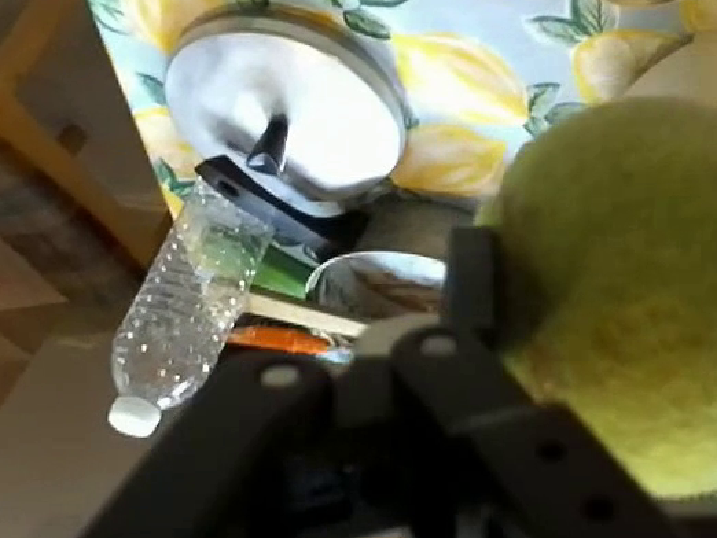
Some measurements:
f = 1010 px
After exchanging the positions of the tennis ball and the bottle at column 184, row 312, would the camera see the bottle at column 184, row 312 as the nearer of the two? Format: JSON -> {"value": "yes"}
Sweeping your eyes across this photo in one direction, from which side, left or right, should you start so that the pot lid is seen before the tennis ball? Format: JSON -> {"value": "left"}
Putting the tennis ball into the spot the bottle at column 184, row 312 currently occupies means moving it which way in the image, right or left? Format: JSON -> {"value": "left"}
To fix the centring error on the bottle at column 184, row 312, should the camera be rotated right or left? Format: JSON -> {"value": "left"}
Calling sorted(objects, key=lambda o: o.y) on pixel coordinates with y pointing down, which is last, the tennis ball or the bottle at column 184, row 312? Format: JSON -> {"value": "the bottle"}
